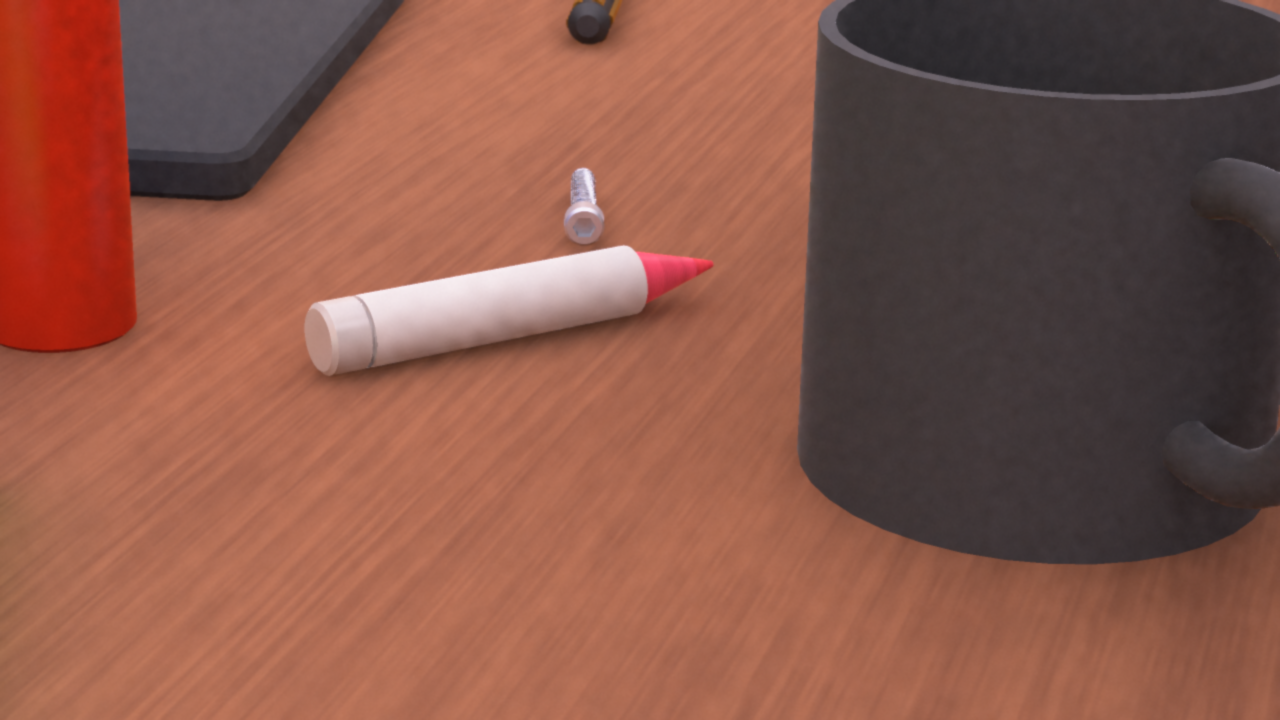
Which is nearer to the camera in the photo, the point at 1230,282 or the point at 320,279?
the point at 1230,282

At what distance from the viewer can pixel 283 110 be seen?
63.6 cm

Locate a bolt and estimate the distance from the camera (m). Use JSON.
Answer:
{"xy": [583, 210], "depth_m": 0.574}

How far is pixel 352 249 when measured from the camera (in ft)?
1.876

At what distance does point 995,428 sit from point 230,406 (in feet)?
0.503

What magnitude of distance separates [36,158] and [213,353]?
0.053 m

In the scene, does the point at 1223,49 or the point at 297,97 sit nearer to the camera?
the point at 1223,49

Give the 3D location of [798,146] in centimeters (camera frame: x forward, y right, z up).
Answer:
(65.4, 4.1, 5.6)

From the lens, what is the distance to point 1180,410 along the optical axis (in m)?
0.423

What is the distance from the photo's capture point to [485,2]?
31.14 inches

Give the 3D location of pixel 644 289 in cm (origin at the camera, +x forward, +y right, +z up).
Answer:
(52.9, 0.1, 1.5)

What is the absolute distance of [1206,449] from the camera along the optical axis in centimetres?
41.7

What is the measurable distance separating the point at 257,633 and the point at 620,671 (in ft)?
0.194

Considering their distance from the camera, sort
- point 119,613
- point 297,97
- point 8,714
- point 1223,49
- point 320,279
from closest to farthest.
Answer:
point 8,714, point 119,613, point 1223,49, point 320,279, point 297,97

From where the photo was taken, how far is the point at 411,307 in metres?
0.502

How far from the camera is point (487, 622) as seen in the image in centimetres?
40.6

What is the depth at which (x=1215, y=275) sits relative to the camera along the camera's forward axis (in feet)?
1.364

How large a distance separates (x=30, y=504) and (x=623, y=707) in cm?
12.5
